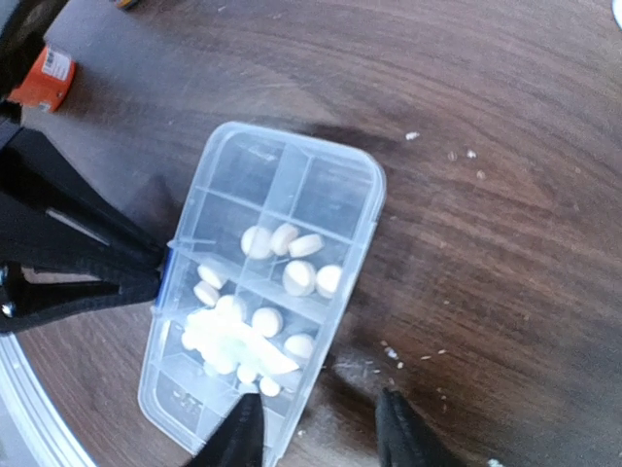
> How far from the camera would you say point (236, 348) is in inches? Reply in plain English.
Around 4.6 inches.
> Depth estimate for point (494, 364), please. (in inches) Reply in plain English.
3.6 inches from the camera.
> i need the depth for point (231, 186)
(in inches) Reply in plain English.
It's 4.8 inches away.
